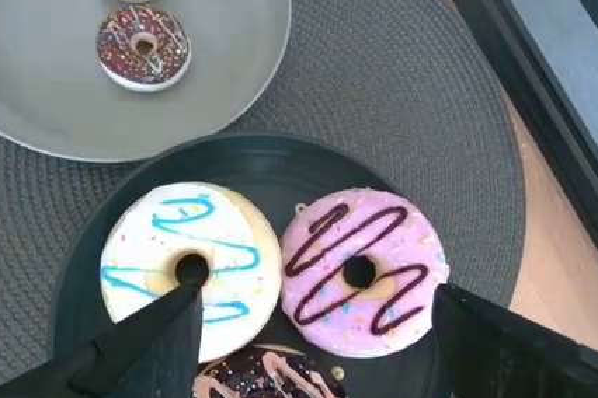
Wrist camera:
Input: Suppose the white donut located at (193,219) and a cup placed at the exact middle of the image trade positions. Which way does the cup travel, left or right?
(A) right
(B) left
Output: B
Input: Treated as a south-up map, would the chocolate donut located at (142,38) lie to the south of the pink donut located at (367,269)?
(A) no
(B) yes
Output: B
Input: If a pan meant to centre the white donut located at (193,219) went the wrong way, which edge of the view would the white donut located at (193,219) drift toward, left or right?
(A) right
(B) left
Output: B
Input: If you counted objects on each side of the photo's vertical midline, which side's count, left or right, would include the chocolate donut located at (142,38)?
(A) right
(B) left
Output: B
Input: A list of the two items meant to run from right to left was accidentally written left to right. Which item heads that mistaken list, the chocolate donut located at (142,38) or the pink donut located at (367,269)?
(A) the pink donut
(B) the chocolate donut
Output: B
